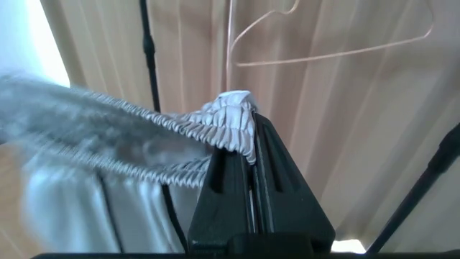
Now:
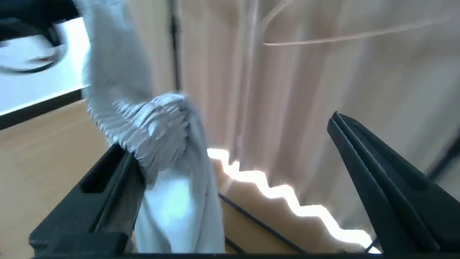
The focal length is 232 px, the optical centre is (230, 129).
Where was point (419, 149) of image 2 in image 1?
[400, 159]
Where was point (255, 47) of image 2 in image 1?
[234, 62]
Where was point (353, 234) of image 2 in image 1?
[343, 245]
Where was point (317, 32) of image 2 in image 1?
[295, 47]
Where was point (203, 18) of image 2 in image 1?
[179, 34]
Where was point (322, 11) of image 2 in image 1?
[298, 26]
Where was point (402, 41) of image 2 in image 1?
[378, 55]
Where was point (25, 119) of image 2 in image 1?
out of view
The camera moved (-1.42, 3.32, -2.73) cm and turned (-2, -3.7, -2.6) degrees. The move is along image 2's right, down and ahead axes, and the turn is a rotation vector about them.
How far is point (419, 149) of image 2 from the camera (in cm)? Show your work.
In image 1: (400, 159)
Lens distortion: small
With the camera's turn undone = (400, 159) rotated by (2, 3.7, 2.6) degrees = (422, 161)
Shift in y = 161 − 149 = 12 px
Pixels from centre = 161 − 129 = 32 px
Depth = (focal length × move down − pixels from centre × move ahead) ÷ shift = (232 × 3.32 − 32 × (-2.73)) ÷ 12 = (770.24 − (-87.36)) ÷ 12 = 857.6 ÷ 12 = 71.5 cm
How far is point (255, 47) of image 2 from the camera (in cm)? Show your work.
In image 1: (234, 62)
Lens distortion: small
With the camera's turn undone = (234, 62) rotated by (2, 3.7, 2.6) degrees = (252, 53)
Shift in y = 53 − 47 = 6 px, too small to triangulate
Depth ≈ 83.8 cm
